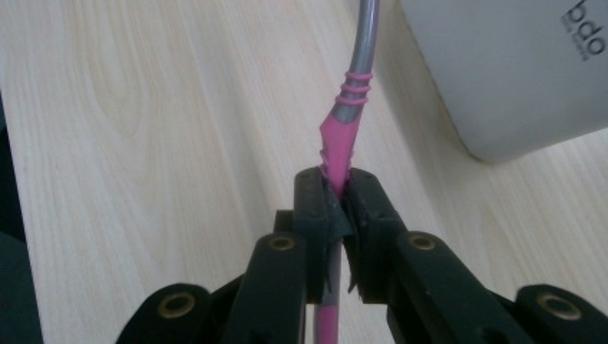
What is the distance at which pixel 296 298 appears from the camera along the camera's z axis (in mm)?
54

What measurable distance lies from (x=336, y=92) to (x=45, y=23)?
7.28 inches

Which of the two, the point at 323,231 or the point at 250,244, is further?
the point at 250,244

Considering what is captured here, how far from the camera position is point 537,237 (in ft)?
0.64

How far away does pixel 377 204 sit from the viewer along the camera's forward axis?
0.260 ft

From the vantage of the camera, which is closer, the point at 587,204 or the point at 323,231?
the point at 323,231

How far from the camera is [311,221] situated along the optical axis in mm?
74

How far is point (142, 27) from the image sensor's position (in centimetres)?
19.7

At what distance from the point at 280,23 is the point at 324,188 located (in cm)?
15.8

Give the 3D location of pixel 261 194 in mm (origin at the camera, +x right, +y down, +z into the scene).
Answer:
(-24, 13, 183)

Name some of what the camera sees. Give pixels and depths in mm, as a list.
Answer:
- white rectangular holder (516,65): 145 mm

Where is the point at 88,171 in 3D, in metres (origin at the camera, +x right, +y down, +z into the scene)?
(-0.122, 0.000, 0.175)

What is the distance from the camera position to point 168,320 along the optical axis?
0.171 ft

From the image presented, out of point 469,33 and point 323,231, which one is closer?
point 323,231

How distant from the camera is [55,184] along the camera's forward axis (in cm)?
17.2

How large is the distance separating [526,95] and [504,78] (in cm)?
1.5

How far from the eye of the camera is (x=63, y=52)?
0.19 metres

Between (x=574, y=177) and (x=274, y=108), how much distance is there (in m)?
0.21
